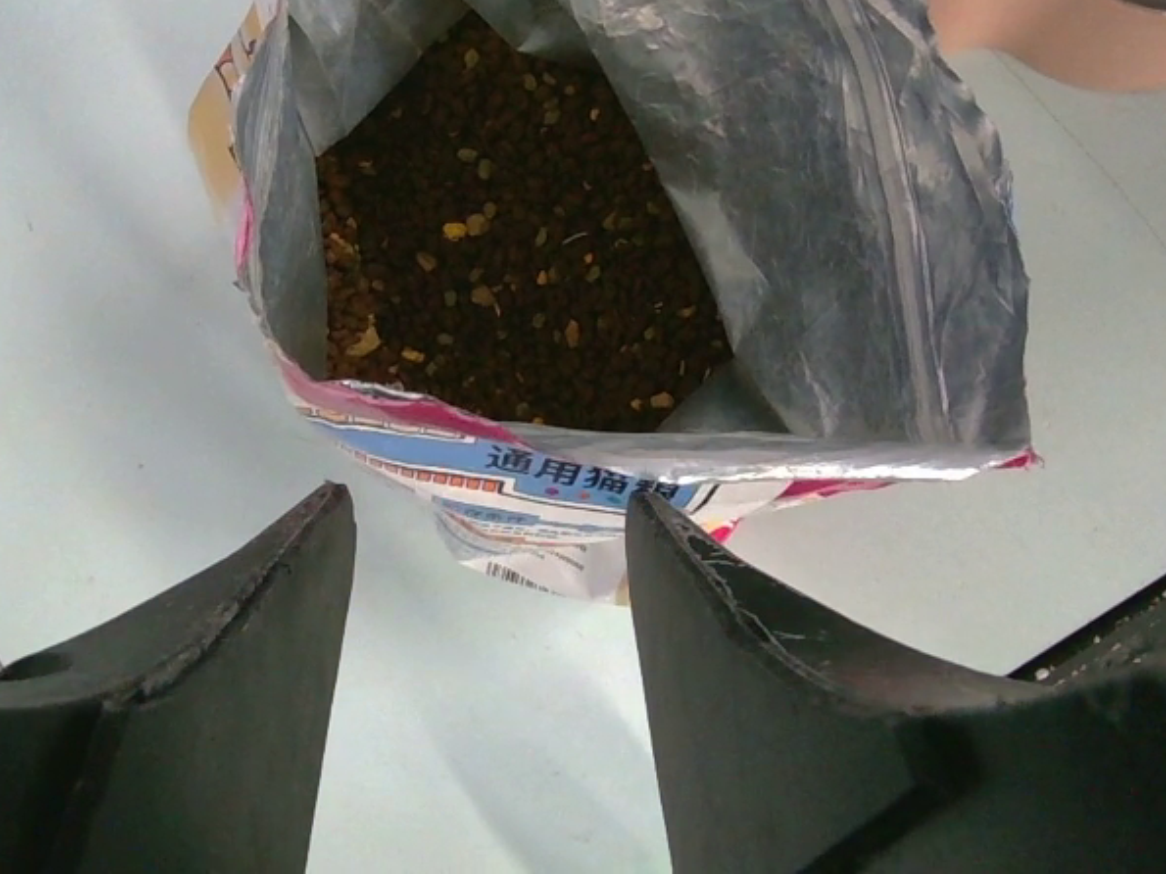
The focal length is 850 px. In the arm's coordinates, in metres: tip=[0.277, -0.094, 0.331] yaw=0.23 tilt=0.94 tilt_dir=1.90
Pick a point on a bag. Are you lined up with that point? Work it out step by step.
Bag: at (755, 32)
Going straight down, the gripper lands at: (509, 493)
Gap right in the image ≈ 0.065 m
Gap up in the image ≈ 0.125 m
Image right, in the arm's axes = (cos(yaw), sin(yaw)) = (cos(0.23), sin(0.23)) = (0.974, 0.228)
Image up, in the arm's axes = (-sin(yaw), cos(yaw)) = (-0.228, 0.974)
Move = gap right × image right + gap up × image up = 0.065 × (0.974, 0.228) + 0.125 × (-0.228, 0.974) = (0.035, 0.137) m
New position = tip + move = (0.277, -0.094) + (0.035, 0.137) = (0.312, 0.043) m
Length of the move = √(0.035² + 0.137²) = 0.141 m
Lined up (within 0.02 m)? 0.141 ≥ 0.02, so no
